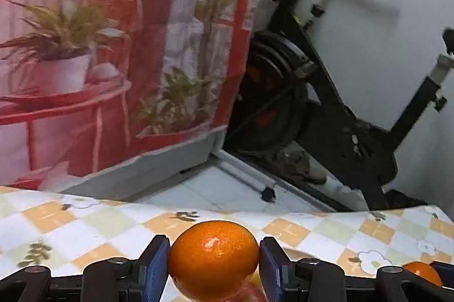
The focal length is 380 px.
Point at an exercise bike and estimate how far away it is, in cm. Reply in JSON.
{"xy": [277, 109], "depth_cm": 138.2}
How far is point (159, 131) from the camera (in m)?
1.137
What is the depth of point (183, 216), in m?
0.492
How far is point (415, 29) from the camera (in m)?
1.211
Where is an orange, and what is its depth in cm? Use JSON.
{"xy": [210, 261], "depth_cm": 13.3}
